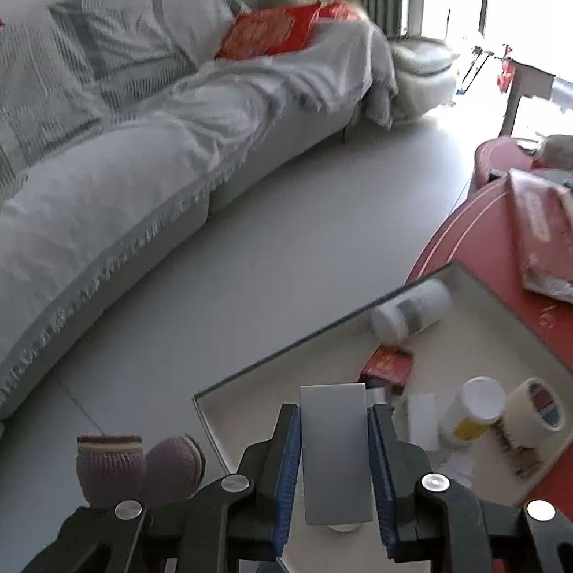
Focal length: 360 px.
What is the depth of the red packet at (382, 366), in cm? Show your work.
True size ≈ 3.7 cm
Opposite edges: (365, 363), (411, 373)
Size in pixels = √((411 - 365)² + (373 - 363)²) = 47 px
Distance = focal length · true size / size in pixels = 360 · 3.7 / 47 = 28.3 cm
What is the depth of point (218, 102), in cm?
74.8
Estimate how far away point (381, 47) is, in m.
1.104
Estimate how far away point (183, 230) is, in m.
0.827
